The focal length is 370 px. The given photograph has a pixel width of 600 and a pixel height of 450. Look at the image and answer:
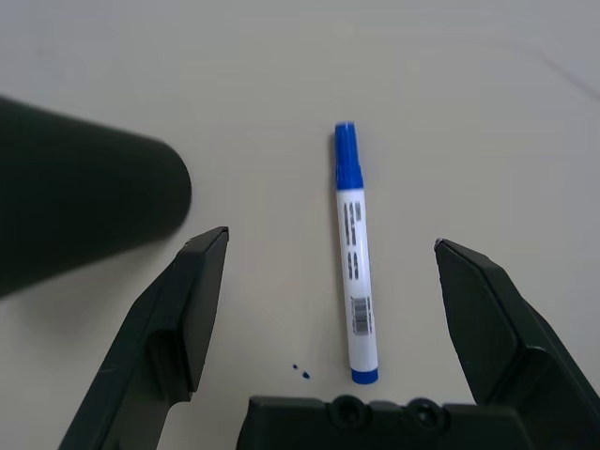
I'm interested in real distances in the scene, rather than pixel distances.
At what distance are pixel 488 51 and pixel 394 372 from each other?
0.17 meters

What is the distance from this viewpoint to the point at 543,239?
0.17 m

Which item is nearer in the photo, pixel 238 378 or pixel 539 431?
pixel 539 431

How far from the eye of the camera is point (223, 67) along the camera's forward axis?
0.21 meters

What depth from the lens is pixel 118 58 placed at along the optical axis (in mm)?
222

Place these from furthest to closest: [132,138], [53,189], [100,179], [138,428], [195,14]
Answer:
[195,14] > [132,138] > [100,179] > [53,189] > [138,428]

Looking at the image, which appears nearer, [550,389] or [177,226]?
[550,389]

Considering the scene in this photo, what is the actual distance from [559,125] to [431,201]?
0.214 feet

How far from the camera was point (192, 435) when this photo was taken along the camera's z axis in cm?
23.9

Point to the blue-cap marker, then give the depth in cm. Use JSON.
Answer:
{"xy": [356, 263], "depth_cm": 18.8}

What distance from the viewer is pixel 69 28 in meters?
0.23

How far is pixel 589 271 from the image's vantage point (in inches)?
6.73

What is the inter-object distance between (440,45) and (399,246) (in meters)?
0.10

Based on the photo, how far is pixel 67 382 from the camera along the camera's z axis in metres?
0.26

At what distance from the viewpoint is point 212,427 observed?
0.767 feet

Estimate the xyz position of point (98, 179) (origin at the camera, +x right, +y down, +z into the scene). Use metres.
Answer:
(-0.076, -0.017, 0.138)

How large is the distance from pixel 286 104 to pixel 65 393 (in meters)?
0.26

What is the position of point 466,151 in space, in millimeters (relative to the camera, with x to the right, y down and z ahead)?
(81, -36, 180)
